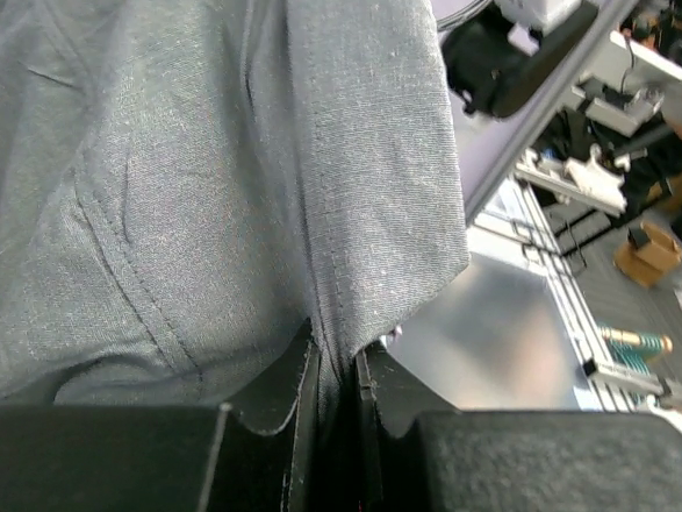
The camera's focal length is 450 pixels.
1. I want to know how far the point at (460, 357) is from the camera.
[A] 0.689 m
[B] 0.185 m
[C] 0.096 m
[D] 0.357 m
A
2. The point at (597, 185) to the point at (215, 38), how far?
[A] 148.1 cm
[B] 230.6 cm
A
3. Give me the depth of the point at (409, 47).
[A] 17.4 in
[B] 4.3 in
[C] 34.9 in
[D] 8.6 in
B
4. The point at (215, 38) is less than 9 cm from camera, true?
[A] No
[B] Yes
A
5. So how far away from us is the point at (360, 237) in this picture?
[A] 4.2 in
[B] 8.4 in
A
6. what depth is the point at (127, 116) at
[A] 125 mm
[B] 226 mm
A
